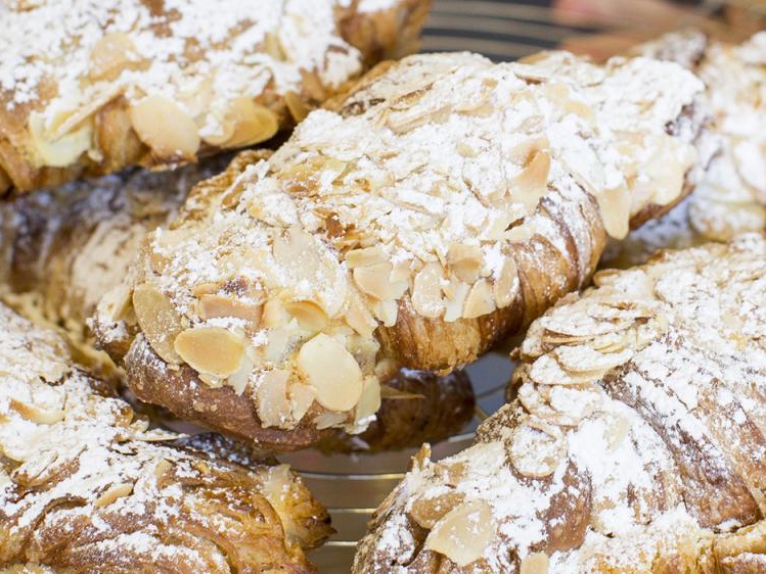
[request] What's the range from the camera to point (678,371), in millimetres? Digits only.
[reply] 426
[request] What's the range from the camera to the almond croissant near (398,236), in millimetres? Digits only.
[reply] 427
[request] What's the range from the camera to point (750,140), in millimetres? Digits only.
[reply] 518
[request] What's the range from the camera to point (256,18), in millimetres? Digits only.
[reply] 489
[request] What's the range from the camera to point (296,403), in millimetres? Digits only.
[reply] 421
